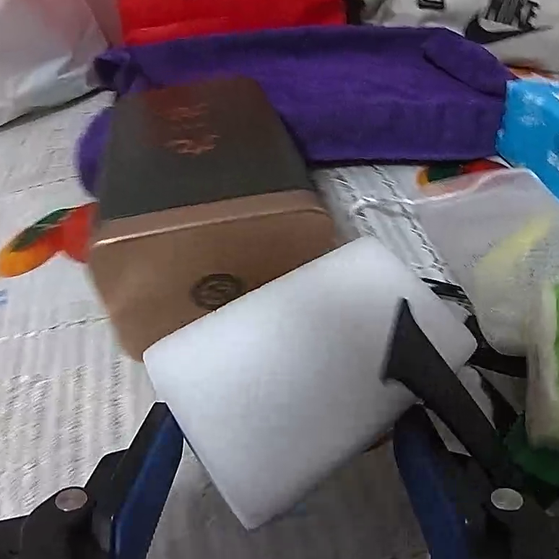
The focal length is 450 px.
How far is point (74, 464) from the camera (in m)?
0.136
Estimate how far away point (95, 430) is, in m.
0.146
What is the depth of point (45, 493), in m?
0.127
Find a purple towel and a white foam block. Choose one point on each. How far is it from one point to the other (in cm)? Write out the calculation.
Purple towel: at (429, 82), depth ~ 36.2 cm
White foam block: at (272, 389), depth ~ 10.2 cm
Difference across the image ~ 26.0 cm
Depth difference = 36.2 - 10.2 = 26.0 cm
Distance = sqrt(difference across the image**2 + depth difference**2) = sqrt(26.0**2 + 26.0**2) = 36.8 cm
